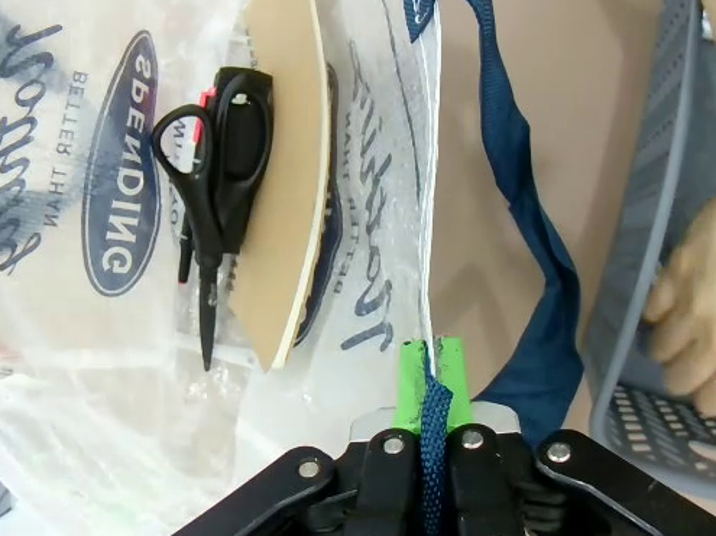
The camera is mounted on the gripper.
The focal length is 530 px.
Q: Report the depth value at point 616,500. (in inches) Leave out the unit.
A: 3.2
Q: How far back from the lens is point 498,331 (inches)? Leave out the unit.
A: 12.7
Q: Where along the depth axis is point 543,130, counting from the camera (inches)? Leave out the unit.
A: 12.6
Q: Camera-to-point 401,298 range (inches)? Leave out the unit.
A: 6.1
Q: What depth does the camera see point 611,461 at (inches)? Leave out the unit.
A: 3.6
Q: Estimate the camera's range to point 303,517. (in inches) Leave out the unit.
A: 3.6
